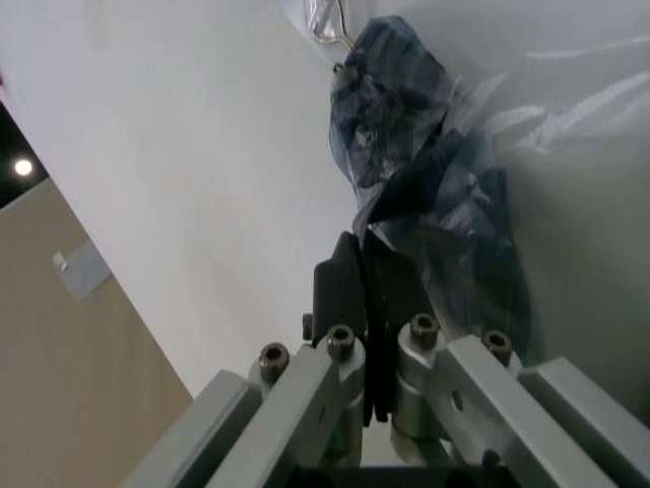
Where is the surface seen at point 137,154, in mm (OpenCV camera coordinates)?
(-230, -87, 412)

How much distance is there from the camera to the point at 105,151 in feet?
1.590

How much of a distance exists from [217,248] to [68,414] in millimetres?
1843

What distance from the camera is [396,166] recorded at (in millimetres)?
126

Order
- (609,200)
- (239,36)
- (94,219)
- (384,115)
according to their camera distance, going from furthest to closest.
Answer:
(94,219) → (239,36) → (384,115) → (609,200)

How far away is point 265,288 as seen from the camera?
0.334 meters

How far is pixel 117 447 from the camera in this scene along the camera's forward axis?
1.721 m

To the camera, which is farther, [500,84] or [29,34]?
[29,34]

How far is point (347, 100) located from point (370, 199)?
0.032m

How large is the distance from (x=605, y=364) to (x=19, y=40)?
75.6cm

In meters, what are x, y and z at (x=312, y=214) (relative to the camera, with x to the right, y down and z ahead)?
(-0.007, -0.018, 0.244)

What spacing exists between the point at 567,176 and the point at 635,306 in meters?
0.036

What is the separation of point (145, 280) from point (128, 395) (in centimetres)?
150.2

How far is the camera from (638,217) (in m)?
0.096

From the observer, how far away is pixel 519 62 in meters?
0.128

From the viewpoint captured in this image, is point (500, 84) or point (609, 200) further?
point (500, 84)

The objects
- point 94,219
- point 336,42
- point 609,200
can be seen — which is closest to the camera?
point 609,200

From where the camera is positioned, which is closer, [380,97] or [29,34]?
[380,97]

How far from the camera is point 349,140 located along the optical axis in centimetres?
13.7

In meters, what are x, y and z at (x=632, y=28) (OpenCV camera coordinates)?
(0.100, -0.052, 0.105)

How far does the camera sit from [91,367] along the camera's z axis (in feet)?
5.769

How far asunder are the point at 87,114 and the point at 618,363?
0.589 meters

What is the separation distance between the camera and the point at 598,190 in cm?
10.1
